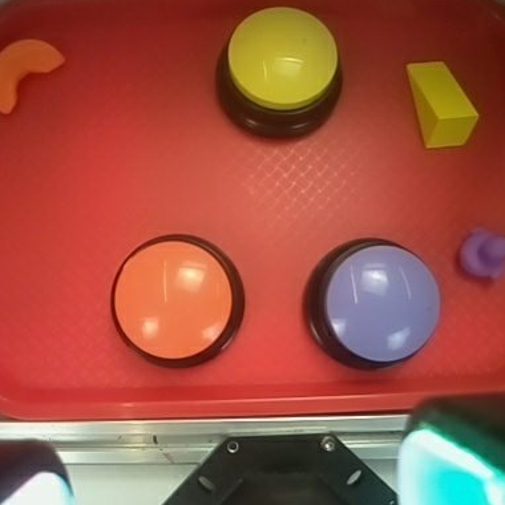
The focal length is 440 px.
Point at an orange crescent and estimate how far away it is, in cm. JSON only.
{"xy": [19, 72], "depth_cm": 30.7}
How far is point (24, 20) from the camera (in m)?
0.310
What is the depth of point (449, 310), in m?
0.302
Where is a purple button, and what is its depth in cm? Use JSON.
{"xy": [374, 304], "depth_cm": 26.5}
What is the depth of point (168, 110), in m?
0.311
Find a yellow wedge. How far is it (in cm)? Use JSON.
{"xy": [443, 104], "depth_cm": 29.1}
